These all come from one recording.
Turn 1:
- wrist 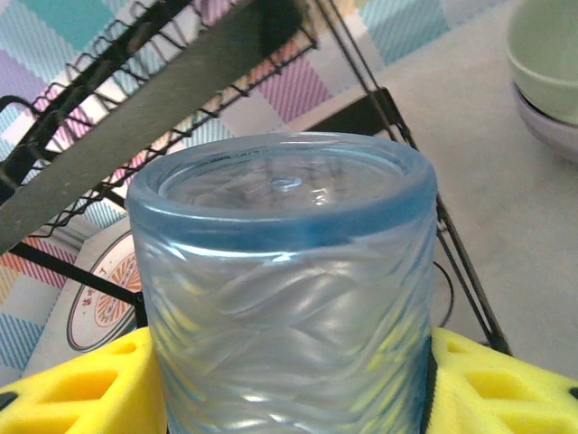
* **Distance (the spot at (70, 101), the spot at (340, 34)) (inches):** 13
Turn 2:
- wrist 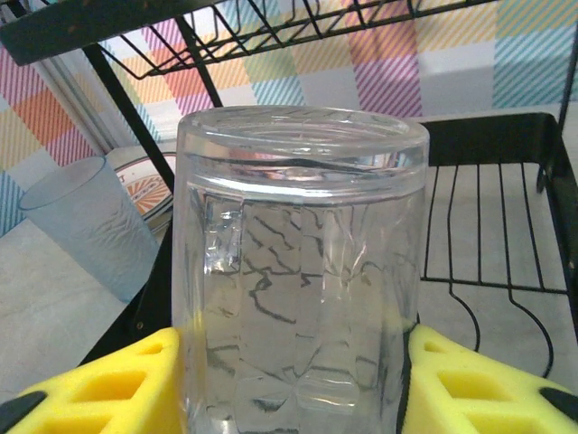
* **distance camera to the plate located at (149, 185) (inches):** 21
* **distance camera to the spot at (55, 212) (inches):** 11
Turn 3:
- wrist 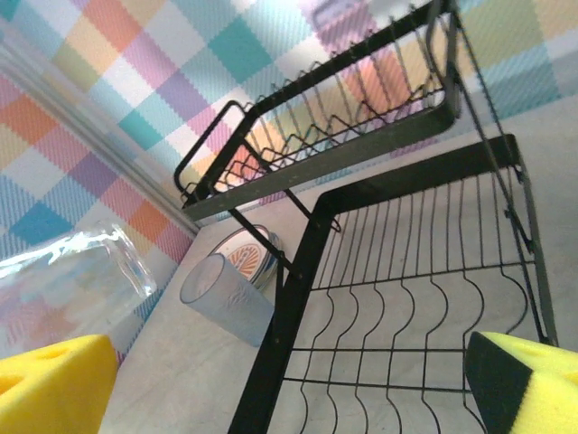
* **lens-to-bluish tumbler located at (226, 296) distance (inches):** 18
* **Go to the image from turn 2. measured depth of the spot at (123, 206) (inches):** 13
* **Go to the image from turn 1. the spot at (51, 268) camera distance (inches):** 11
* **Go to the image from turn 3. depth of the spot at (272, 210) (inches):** 32
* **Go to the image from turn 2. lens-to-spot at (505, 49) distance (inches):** 17
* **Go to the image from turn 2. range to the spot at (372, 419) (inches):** 3
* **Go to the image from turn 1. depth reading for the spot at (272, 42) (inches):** 4
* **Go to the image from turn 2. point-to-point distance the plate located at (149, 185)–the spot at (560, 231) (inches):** 20
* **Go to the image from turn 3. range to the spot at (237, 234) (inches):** 29
